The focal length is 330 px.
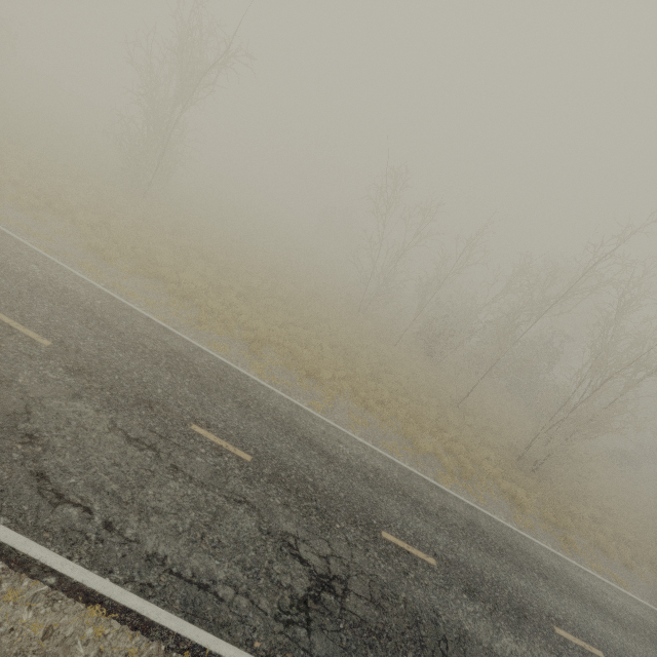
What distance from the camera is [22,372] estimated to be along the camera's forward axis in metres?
7.30

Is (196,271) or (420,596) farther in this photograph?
(196,271)

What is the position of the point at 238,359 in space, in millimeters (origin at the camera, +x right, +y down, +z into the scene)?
(-3486, 1215, 12750)

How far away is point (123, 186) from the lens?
23188 mm

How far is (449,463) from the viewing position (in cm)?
1413

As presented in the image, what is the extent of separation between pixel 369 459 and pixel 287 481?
3805 mm

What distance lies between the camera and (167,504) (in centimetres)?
664

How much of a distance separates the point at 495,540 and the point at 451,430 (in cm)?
638

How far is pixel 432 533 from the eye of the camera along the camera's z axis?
9992mm

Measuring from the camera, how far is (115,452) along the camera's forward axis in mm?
6938

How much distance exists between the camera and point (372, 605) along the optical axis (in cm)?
714

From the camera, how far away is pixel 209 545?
643cm

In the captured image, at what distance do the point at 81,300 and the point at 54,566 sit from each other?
7890 millimetres

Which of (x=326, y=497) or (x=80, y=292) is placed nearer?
(x=326, y=497)

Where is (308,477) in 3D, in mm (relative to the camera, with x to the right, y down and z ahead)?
(-560, 4177, 9188)

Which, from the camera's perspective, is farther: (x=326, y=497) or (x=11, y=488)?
(x=326, y=497)

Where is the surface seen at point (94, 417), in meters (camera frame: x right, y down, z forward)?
(-5.21, 1.98, 7.33)

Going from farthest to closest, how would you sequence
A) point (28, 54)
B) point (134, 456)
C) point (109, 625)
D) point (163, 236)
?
point (28, 54) > point (163, 236) > point (134, 456) > point (109, 625)

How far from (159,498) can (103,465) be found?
4.28 feet

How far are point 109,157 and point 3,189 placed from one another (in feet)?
51.3

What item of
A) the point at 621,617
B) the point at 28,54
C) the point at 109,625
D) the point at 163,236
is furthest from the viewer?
the point at 28,54

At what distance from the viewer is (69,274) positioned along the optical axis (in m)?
11.3
